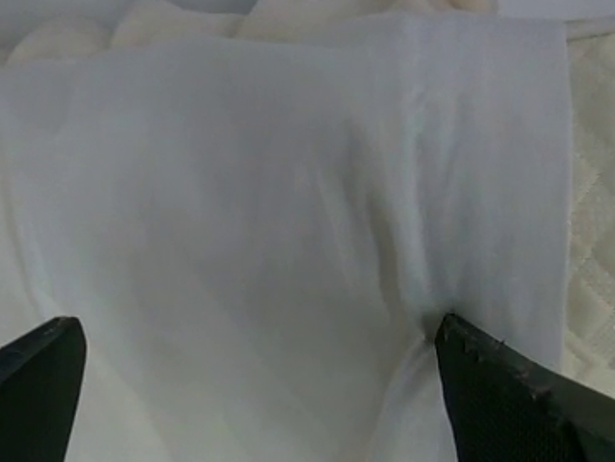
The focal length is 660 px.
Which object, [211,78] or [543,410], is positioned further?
[211,78]

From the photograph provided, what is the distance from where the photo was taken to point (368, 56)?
5.64 inches

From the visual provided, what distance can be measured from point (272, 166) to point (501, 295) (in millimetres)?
60

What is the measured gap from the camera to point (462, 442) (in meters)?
0.13

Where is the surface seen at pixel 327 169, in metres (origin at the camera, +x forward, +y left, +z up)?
(0.151, -0.004, 0.014)

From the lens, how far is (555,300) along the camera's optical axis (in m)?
0.14

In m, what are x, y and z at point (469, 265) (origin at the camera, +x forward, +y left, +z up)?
(0.141, -0.034, -0.007)

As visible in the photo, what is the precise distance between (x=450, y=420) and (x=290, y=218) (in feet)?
0.19

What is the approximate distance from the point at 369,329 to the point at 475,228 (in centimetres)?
3.4

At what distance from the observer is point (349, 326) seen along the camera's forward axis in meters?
0.16

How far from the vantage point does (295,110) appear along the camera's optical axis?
153mm

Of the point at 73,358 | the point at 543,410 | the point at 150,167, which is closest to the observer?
the point at 543,410

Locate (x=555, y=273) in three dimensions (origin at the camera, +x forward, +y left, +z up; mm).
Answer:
(136, -49, -9)

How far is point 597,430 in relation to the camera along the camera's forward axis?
8.6cm

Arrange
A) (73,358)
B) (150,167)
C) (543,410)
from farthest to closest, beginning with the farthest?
(150,167) → (73,358) → (543,410)

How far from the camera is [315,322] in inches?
6.35

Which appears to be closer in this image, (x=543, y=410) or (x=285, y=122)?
(x=543, y=410)

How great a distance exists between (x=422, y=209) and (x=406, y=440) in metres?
0.05

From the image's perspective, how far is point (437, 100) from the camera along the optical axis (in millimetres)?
139

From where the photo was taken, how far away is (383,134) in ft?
0.46

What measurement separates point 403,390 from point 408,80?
66 millimetres
